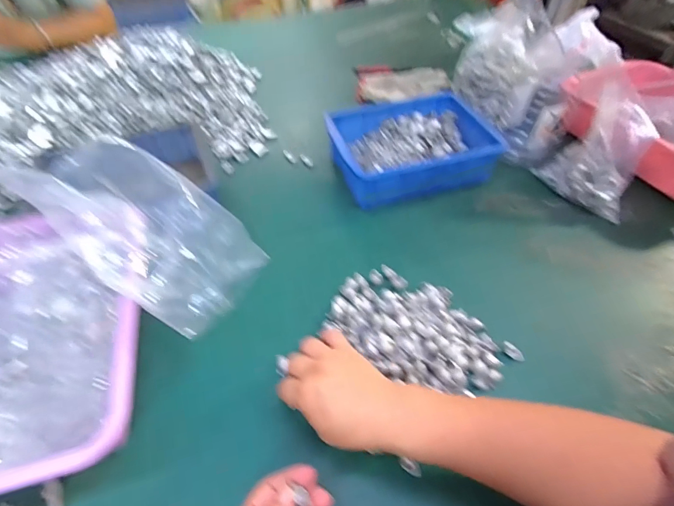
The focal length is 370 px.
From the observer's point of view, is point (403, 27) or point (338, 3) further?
point (338, 3)

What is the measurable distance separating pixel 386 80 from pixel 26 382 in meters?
0.769

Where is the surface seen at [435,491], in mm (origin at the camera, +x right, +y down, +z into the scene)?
(87, 212, 333)

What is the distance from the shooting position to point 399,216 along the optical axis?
1.841 ft

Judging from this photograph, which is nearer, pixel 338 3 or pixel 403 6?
pixel 403 6

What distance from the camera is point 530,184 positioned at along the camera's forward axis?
0.608 m

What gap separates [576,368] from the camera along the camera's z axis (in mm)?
443

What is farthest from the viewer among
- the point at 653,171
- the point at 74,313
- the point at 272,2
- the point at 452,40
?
the point at 272,2

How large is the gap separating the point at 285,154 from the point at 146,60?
0.324m

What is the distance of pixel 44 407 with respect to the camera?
33.6cm

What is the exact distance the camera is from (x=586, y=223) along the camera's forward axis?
0.543 metres

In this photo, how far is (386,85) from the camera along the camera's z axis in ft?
2.536

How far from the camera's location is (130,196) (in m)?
0.438

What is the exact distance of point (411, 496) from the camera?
33.3cm

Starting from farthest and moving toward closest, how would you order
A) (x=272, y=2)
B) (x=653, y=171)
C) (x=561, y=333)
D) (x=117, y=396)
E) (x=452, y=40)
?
(x=272, y=2) → (x=452, y=40) → (x=653, y=171) → (x=561, y=333) → (x=117, y=396)

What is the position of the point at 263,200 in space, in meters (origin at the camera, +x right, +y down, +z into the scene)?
(-0.120, -0.085, 0.592)

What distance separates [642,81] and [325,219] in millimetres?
676

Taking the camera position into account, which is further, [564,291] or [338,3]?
[338,3]

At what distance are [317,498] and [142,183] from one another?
0.388 metres

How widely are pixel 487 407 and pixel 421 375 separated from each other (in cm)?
10.0

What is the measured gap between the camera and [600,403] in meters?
0.409

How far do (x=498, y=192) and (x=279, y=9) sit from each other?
2.025 metres

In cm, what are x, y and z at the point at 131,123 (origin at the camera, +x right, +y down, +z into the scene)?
(-36.2, -22.7, 63.5)
